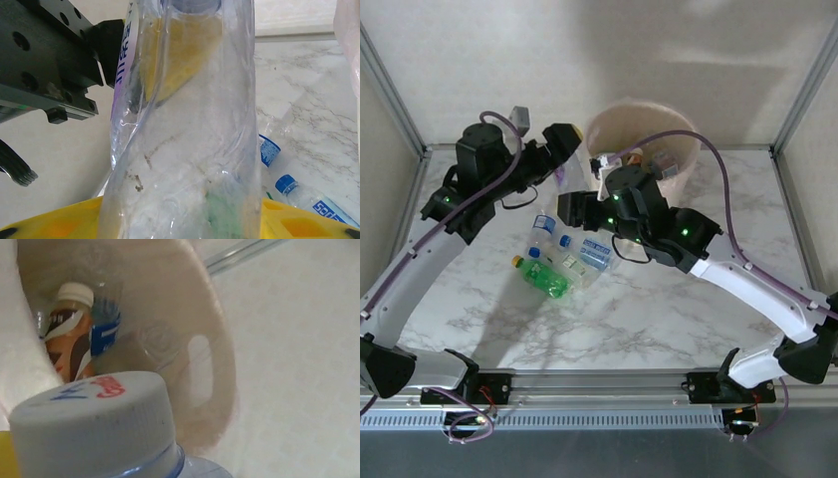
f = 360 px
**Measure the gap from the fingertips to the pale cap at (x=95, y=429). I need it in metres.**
0.031

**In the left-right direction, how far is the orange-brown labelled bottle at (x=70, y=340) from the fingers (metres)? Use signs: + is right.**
-0.122

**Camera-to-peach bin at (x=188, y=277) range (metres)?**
0.417

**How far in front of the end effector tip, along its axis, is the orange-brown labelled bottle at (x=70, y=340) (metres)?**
0.203

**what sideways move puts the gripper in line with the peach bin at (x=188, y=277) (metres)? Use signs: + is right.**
-0.026

